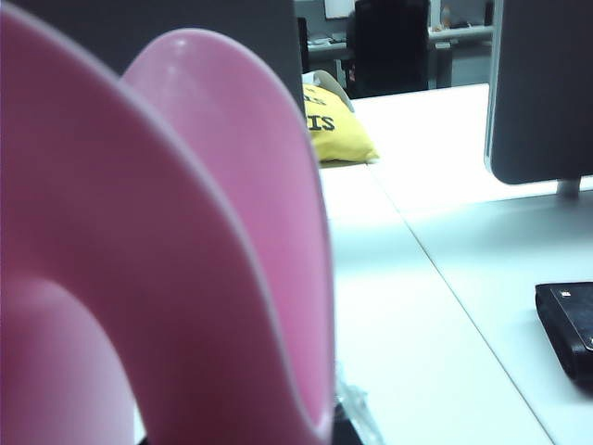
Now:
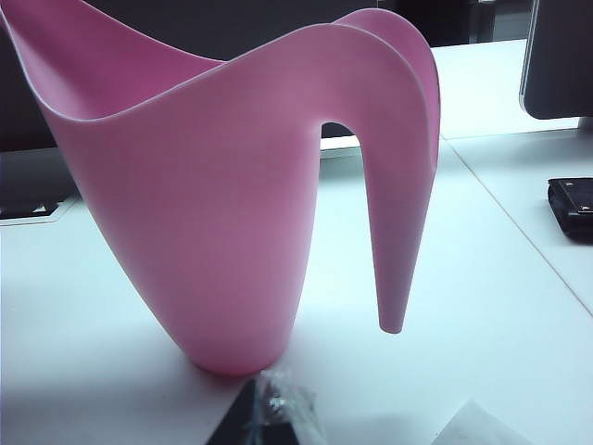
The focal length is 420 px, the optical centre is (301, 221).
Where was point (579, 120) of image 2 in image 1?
[558, 184]
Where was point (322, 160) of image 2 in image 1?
hidden
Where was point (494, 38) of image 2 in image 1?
[452, 83]
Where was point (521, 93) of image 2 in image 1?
[486, 154]
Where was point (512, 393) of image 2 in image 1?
out of view
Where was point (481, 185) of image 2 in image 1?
[445, 285]
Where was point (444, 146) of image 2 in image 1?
[397, 220]
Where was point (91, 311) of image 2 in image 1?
out of view
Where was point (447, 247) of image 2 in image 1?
[398, 409]
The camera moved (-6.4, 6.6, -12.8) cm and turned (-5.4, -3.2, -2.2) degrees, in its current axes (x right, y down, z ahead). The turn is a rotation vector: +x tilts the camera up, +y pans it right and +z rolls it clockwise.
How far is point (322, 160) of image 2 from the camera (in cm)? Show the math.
Match in image 1: hidden, so can't triangulate
Estimated depth ~ 58.9 cm
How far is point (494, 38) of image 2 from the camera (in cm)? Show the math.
Match in image 1: (452, 83)
Lens distortion: small
With the camera's turn undone = (452, 83) rotated by (5.4, 3.2, 2.2) degrees = (492, 41)
Shift in y = 41 - 38 = 3 px, too small to triangulate
Estimated depth ~ 364.3 cm
